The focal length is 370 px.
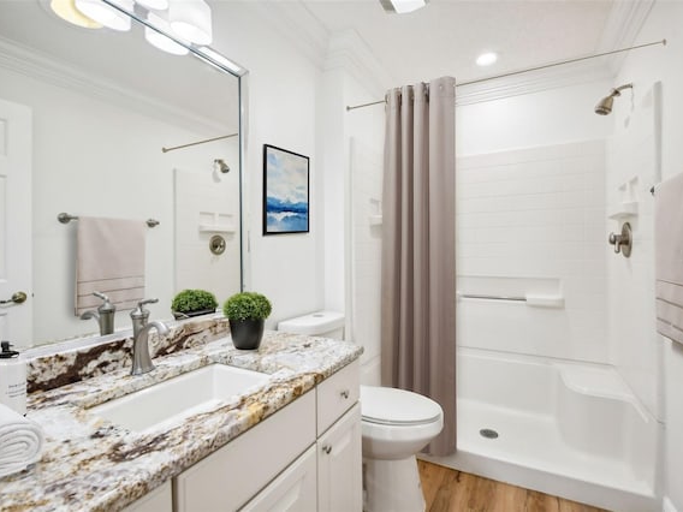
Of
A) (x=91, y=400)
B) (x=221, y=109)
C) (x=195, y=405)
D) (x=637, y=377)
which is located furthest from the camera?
(x=637, y=377)

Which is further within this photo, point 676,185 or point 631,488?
point 631,488

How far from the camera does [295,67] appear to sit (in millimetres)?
2032

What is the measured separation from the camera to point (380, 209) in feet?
8.58

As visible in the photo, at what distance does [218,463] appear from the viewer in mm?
764

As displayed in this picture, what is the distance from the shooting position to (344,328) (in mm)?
2196

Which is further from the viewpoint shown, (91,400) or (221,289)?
(221,289)

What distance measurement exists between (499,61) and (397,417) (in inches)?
91.2

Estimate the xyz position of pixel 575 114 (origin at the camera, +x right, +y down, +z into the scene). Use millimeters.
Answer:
(1649, -999, 2623)

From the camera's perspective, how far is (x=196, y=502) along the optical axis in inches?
28.1

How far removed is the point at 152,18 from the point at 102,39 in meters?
0.23

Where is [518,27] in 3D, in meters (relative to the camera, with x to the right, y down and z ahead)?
(0.99, -1.29, 2.08)

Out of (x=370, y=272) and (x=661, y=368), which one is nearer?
(x=661, y=368)

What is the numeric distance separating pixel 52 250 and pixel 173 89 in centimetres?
74

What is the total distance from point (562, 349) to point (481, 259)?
82 centimetres

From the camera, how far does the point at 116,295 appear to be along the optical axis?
1172mm

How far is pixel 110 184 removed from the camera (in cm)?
114

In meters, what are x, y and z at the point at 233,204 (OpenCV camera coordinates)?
(-0.49, -0.23, 1.64)

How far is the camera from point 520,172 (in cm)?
274

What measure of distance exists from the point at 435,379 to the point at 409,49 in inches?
79.2

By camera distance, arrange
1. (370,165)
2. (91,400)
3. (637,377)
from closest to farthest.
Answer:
(91,400)
(637,377)
(370,165)

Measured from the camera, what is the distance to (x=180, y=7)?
1253mm

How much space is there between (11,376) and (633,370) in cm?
265
